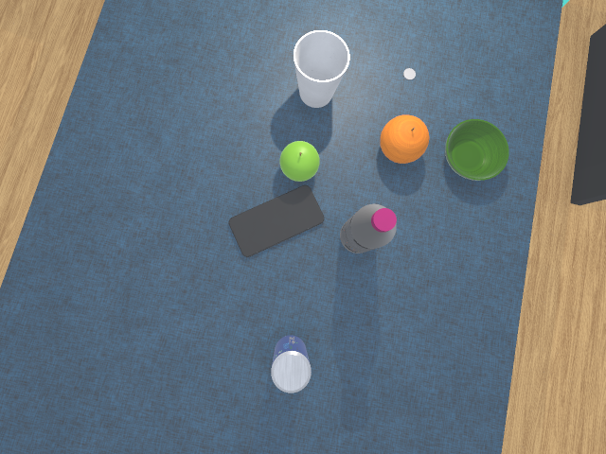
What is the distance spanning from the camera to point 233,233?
0.602m

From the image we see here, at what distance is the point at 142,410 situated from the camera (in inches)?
22.13

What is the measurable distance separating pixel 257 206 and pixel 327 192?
0.422ft

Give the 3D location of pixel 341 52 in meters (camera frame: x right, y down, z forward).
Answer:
(0.063, -0.287, 0.569)

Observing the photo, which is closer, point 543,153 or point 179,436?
point 179,436

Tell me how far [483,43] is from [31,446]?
3.506ft

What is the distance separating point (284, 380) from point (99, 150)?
50.7 centimetres

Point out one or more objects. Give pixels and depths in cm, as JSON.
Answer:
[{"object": "bowl", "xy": [476, 149], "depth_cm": 64.8}, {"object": "bottle", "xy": [368, 229], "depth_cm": 47.0}, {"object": "can", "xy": [291, 364], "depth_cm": 45.4}, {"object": "phone", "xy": [276, 220], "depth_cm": 60.8}]

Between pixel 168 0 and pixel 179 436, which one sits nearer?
pixel 179 436

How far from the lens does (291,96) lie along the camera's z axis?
65.1 centimetres

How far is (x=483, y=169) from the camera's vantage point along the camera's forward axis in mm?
637

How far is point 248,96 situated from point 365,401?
57.7cm

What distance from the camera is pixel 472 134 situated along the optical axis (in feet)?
2.114

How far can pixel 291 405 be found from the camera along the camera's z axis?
573 millimetres

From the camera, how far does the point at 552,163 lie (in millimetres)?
1636

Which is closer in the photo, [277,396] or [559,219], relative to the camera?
[277,396]

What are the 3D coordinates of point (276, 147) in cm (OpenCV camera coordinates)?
(-4.9, -14.7, 63.6)

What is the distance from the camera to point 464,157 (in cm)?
64.5
